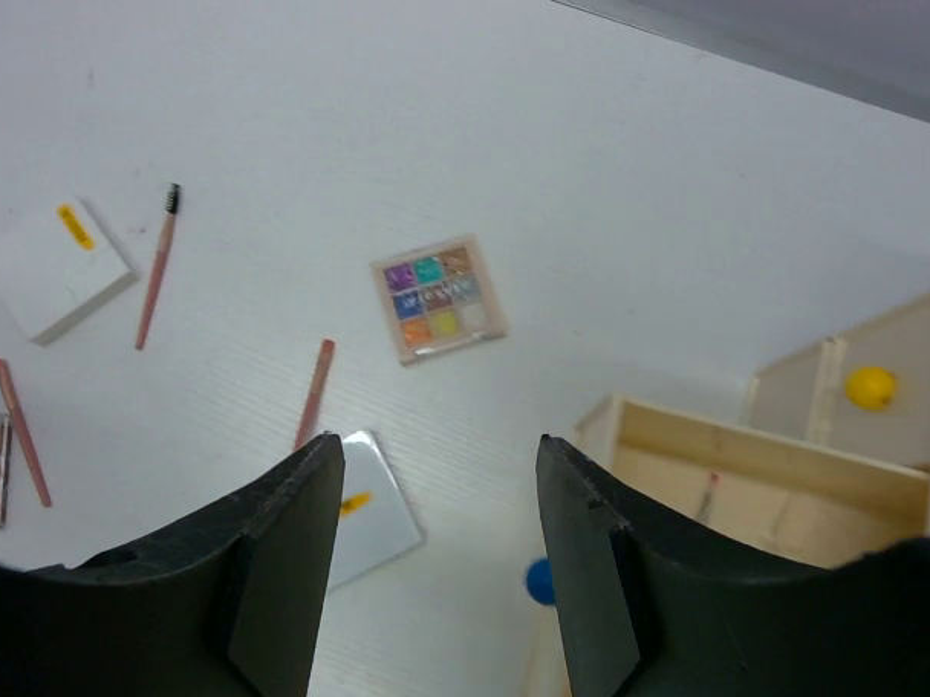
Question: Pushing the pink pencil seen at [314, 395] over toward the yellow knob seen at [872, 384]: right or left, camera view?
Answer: right

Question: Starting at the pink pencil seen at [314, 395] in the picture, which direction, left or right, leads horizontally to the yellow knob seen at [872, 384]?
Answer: right

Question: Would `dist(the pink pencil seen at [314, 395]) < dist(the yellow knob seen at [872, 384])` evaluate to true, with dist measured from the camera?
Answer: no

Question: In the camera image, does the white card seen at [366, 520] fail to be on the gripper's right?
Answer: yes

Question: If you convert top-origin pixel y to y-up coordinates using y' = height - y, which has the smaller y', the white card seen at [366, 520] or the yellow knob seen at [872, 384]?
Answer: the white card

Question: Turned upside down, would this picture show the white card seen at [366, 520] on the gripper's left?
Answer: no

